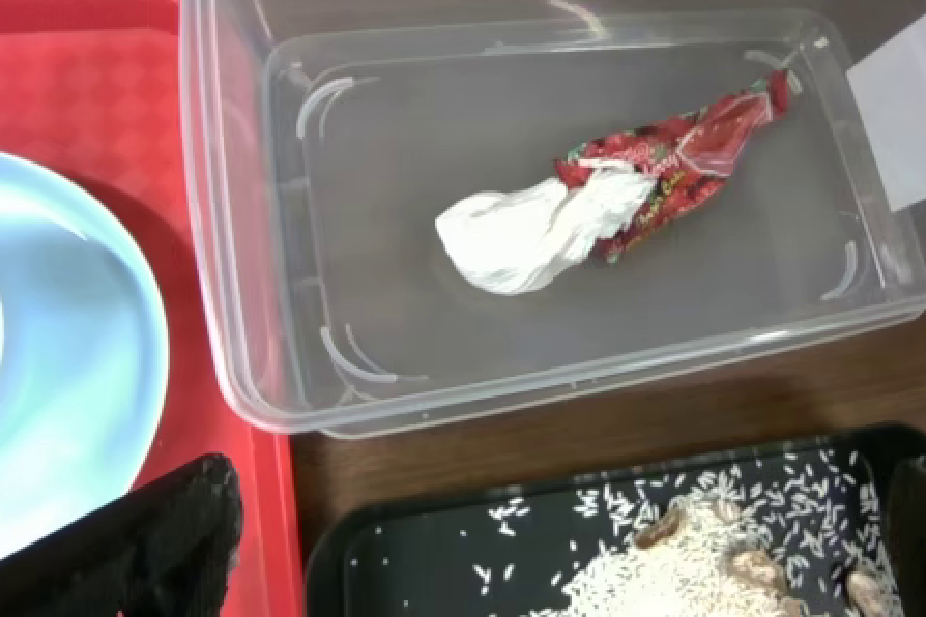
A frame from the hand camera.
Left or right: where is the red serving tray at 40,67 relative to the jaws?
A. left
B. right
A.
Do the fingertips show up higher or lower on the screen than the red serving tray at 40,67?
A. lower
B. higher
A.
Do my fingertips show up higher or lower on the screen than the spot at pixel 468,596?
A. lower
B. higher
B.
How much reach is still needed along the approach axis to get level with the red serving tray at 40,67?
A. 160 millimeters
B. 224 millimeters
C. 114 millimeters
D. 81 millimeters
B.
